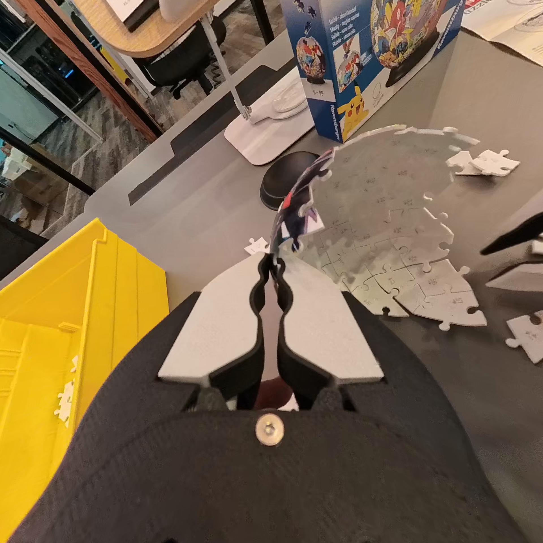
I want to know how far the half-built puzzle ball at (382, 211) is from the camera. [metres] 0.163 metres
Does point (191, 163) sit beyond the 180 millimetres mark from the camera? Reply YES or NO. YES
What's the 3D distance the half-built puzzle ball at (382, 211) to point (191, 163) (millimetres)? 380 millimetres
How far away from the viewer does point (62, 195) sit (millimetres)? 2977 millimetres
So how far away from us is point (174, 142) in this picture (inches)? 19.5 inches
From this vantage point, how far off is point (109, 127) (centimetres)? 335.9 centimetres
